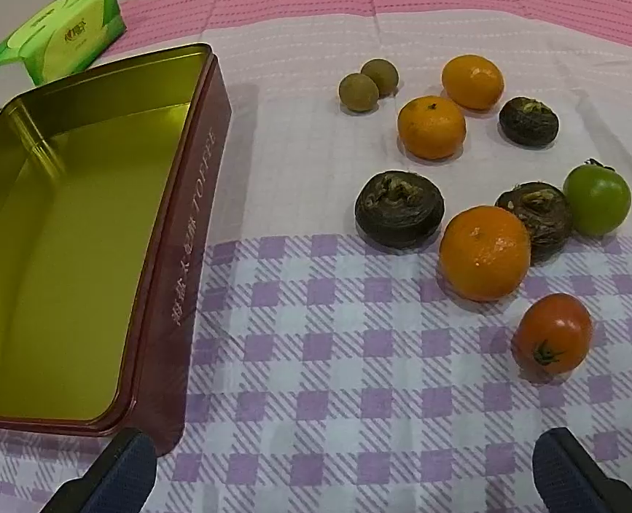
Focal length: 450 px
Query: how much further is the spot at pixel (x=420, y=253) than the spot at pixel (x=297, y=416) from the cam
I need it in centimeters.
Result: 3.7 cm.
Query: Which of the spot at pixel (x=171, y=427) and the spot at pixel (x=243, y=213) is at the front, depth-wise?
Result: The spot at pixel (x=171, y=427).
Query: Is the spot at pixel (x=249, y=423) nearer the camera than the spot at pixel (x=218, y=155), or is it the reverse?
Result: The spot at pixel (x=249, y=423).
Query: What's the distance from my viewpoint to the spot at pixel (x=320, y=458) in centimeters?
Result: 15.8 cm.
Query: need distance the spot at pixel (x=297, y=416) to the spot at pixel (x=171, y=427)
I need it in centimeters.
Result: 5.0 cm.
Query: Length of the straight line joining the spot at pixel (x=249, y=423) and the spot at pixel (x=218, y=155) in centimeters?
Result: 15.5 cm.
